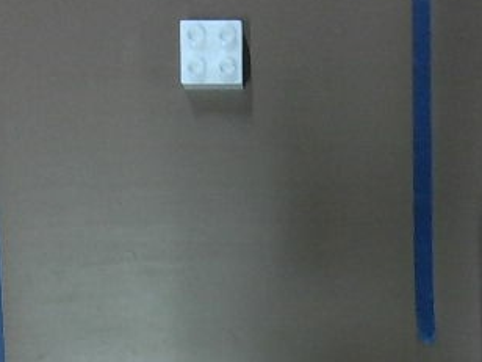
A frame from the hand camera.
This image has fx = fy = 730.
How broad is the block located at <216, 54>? roughly 3.3 centimeters
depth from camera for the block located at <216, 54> roughly 37.7 centimeters
